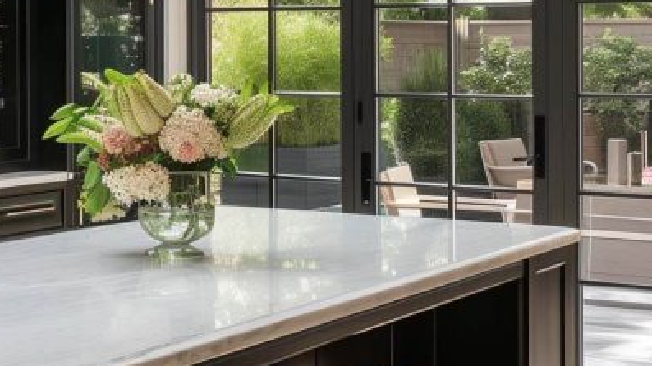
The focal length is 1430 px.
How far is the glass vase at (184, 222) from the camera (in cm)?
346.1
